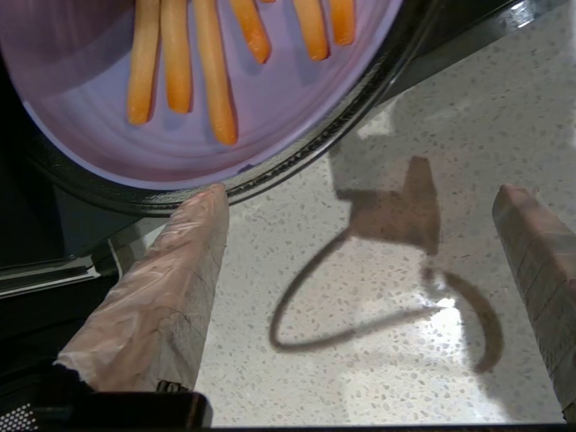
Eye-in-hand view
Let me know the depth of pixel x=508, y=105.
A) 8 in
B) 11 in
A) 8 in
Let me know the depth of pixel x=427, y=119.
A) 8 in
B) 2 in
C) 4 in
A) 8 in
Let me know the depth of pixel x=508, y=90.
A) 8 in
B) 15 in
A) 8 in
